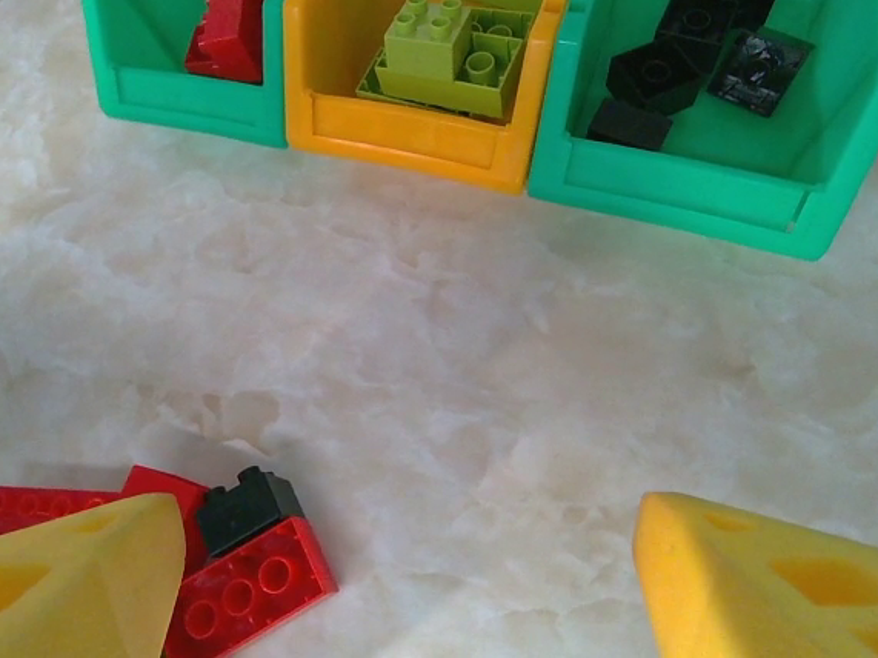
To centre the red lego located at (245, 589) in view, should the wrist camera pan right or left?
left
If x were measured rightward from the left edge, which of the red lego located at (245, 589) and the image centre would have the higher x, the object or the centre?
the centre
